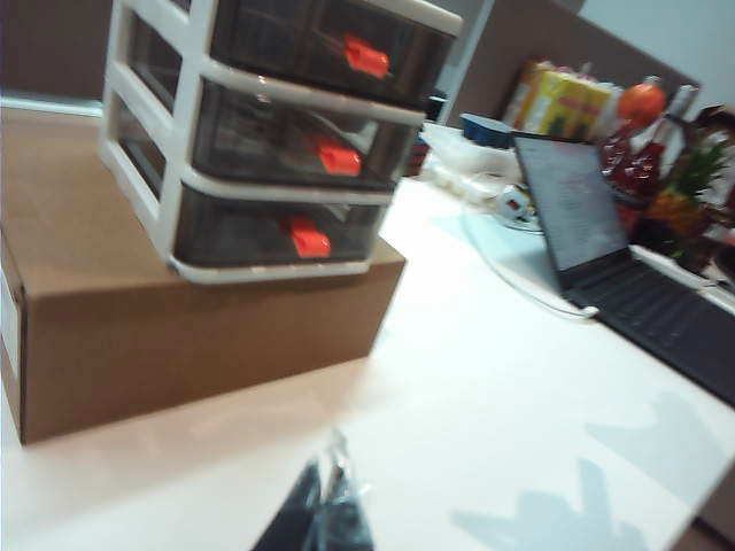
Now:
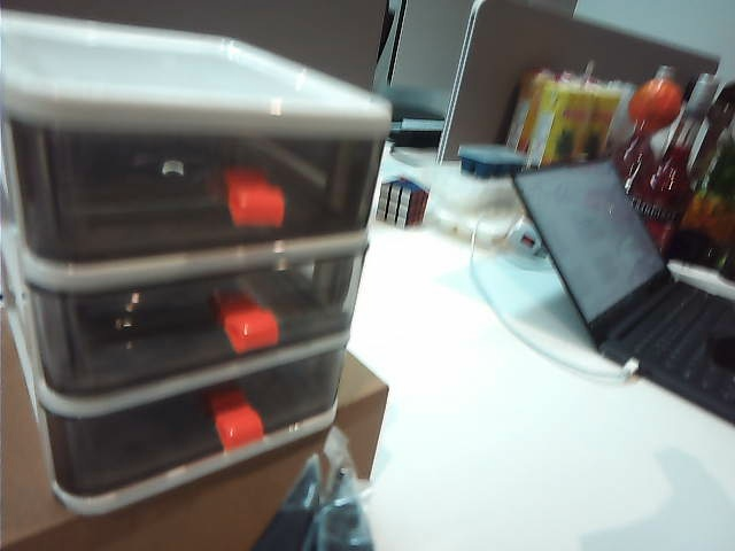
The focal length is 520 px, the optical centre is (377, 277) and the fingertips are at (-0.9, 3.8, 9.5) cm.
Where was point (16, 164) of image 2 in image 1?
out of view
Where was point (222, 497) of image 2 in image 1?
[279, 306]
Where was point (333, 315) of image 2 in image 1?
[383, 179]
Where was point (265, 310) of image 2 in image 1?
[348, 151]
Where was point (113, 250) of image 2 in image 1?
[261, 67]
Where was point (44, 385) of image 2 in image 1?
[188, 164]
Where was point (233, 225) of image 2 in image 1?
[349, 71]
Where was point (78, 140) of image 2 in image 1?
out of view
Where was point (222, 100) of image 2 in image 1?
out of view
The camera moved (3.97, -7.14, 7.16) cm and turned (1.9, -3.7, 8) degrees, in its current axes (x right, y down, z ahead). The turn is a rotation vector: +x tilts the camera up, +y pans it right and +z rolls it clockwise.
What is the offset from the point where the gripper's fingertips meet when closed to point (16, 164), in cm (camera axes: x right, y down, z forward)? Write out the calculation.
In image 1: out of view, so can't triangulate
Depth by eye ≈ 15.3 cm
Right of the camera = (x - centre x) · depth / focal length = (16 - 377) · 15.3 / 520 = -10.6 cm
Down from the camera = (y - centre y) · depth / focal length = (164 - 277) · 15.3 / 520 = -3.3 cm
From the fingertips = (right, down, depth) - fingertips = (-10.6, -3.3, 15.3) - (-0.9, 3.8, 9.5) = (-9.7, -7.1, 5.8) cm
If I closed now, would that point be between the fingertips? no
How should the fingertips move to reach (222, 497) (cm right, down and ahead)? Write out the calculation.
In image 1: (279, 306)
Lens distortion: small
Corrected for the turn = (279, 306) rotated by (-1.9, 3.7, -8) degrees = (319, 334)
Shift in y = 334 - 497 = -163 px
Pixels from centre = 334 - 277 = 57 px
Depth = (focal length · move down - pixels from centre · move ahead) / shift = (520 · (-7.14) - 57 · 7.16) / (-163) = (-3712.8 - 408.12) / (-163) = -4120.92 / (-163) = 25.3 cm
Right of the camera = (x - centre x) · depth / focal length = (222 - 377) · 25.3 / 520 = -7.5 cm
Down from the camera = (y - centre y) · depth / focal length = (497 - 277) · 25.3 / 520 = 10.7 cm
From the fingertips = (right, down, depth) - fingertips = (-7.5, 10.7, 25.3) - (-0.9, 3.8, 9.5) = (-6.6, 6.9, 15.8) cm
If I closed now, would that point be between the fingertips? no
